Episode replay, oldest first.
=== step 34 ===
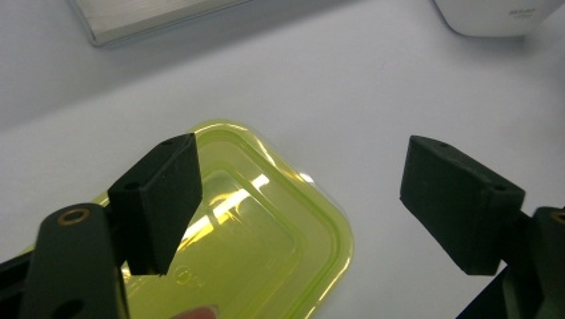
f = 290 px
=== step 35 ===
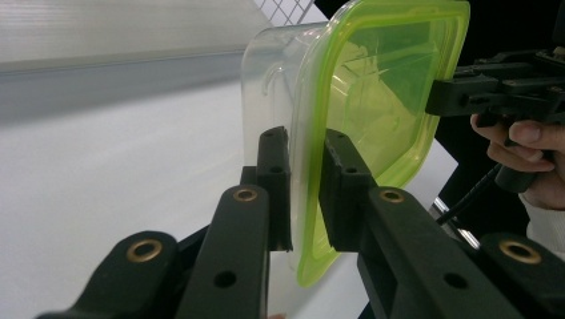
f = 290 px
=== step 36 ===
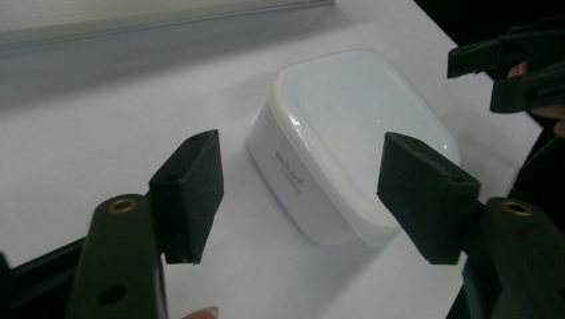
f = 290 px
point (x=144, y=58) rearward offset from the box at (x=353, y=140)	4.7cm
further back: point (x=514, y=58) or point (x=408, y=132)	point (x=514, y=58)
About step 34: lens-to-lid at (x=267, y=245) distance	18.8cm
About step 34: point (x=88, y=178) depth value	18.9cm
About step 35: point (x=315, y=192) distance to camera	10.3cm
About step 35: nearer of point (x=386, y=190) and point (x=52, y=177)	point (x=386, y=190)
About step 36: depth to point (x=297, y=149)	15.6cm
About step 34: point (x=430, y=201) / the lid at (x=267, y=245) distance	11.9cm
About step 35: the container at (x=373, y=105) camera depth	18.6cm
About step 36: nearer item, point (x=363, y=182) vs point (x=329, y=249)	point (x=363, y=182)
